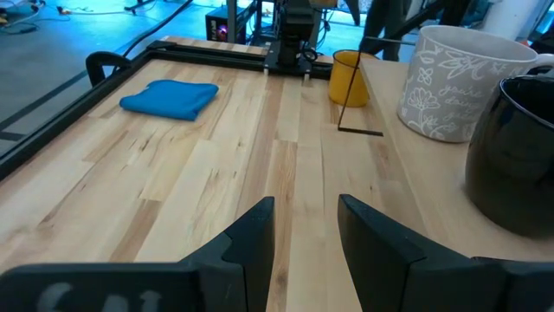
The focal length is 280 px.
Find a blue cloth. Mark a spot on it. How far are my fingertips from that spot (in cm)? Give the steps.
Where the fingertips would meet: at (305, 208), depth ≈ 11.0 cm
Blue cloth: at (171, 99), depth ≈ 56.7 cm
Forward = object depth - fingertip depth = 56.7 - 11.0 = 45.7 cm
Right of the fingertips ≈ -22.9 cm
Down from the fingertips ≈ -14.0 cm
Total distance = sqrt(forward^2 + right^2 + down^2) = sqrt(45.7^2 + (-22.9)^2 + (-14.0)^2) = 53.0 cm
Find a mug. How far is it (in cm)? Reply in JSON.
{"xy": [464, 59], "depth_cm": 24.5}
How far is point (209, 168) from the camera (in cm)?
44.3
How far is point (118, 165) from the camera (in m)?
0.427
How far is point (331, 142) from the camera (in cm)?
53.4
